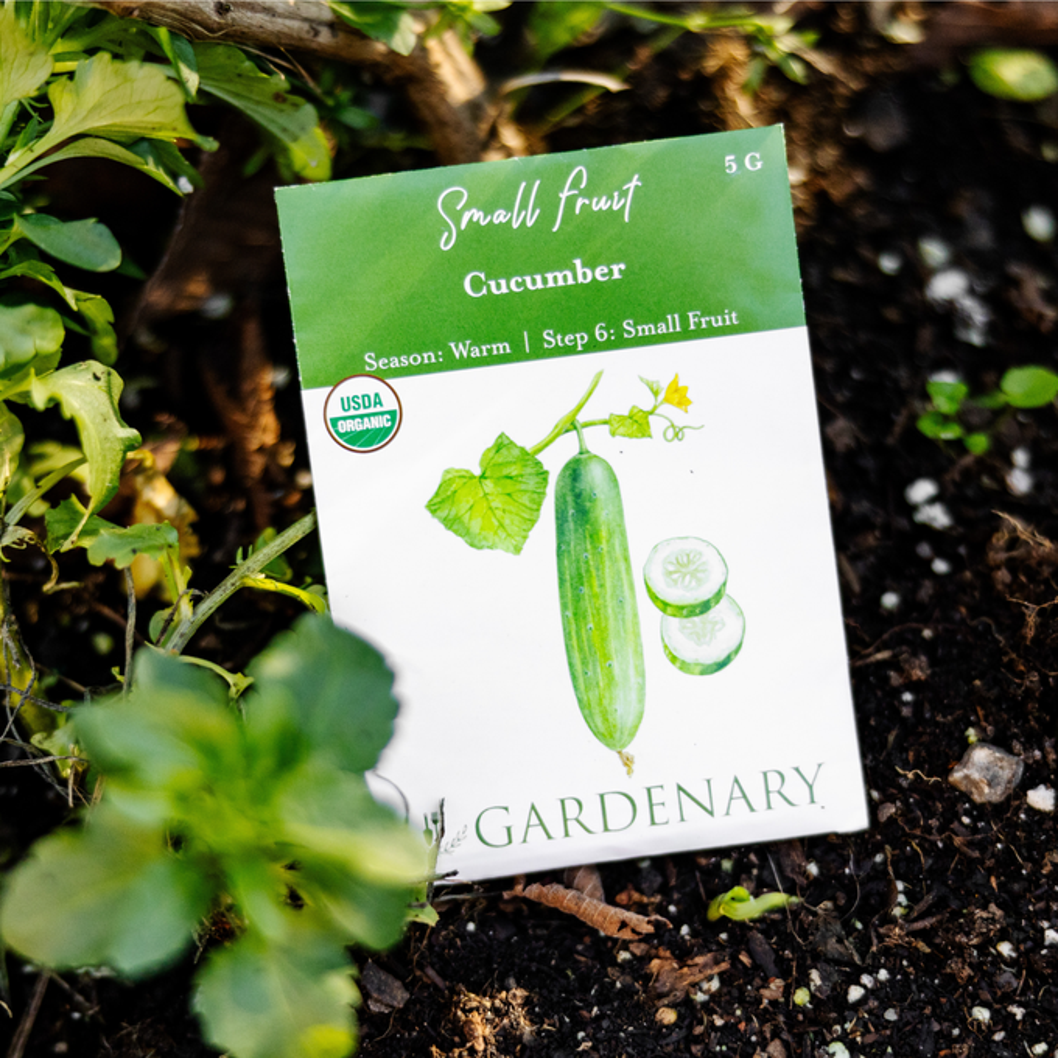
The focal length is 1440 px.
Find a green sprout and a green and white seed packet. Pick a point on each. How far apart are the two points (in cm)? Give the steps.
Green sprout: pixel (747, 904), depth ~ 22.8 cm
Green and white seed packet: pixel (582, 495), depth ~ 22.8 cm
Gap across the image ~ 7.0 cm
Depth gap = 22.8 - 22.8 = 0.0 cm
Total distance = sqrt(gap across the image**2 + depth gap**2) = sqrt(7.0**2 + 0.0**2) = 7.0 cm
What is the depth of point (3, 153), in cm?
20.4
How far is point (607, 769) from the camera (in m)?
0.231
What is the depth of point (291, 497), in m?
0.254
